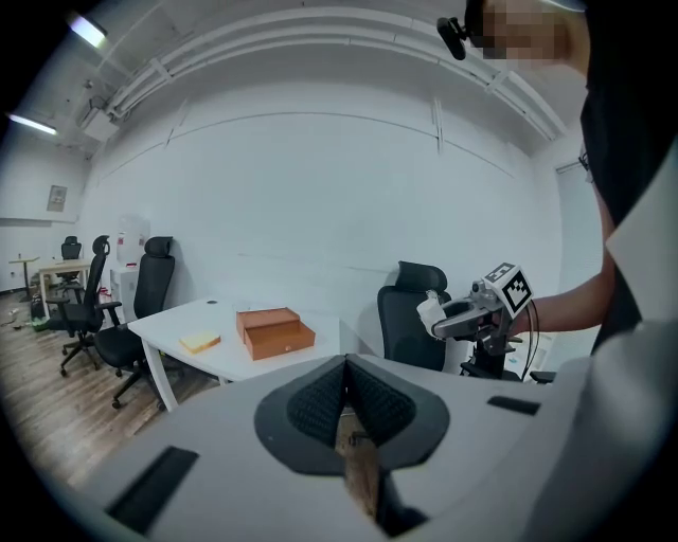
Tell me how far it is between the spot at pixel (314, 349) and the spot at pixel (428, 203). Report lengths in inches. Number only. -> 42.0
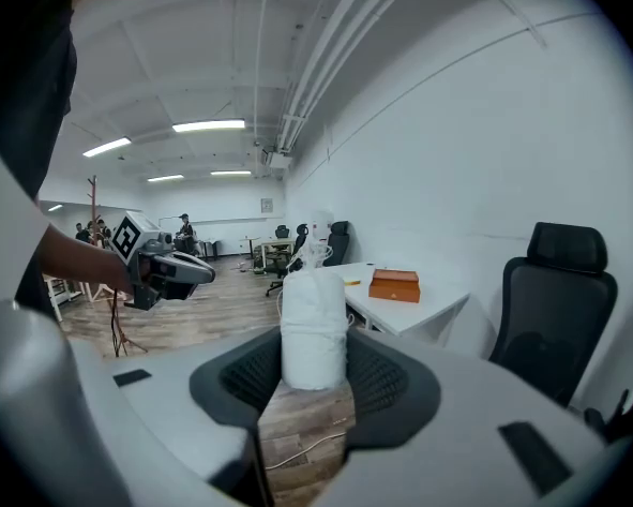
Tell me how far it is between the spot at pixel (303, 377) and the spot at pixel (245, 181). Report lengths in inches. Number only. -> 241.4
